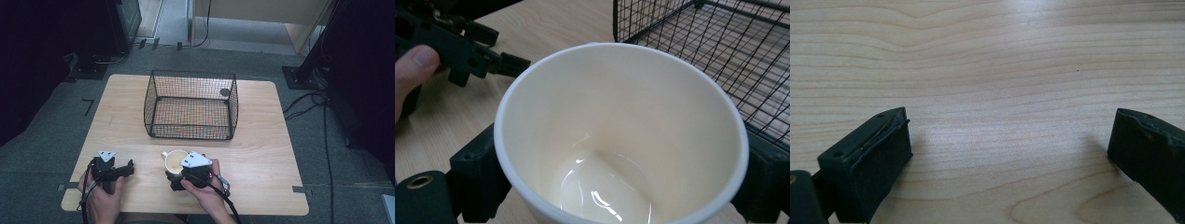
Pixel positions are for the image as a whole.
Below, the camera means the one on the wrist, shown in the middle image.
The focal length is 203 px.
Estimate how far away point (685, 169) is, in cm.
9.2
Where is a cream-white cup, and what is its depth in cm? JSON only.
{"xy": [619, 135], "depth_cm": 13.0}
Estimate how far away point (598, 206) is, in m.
0.117
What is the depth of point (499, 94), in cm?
23.7
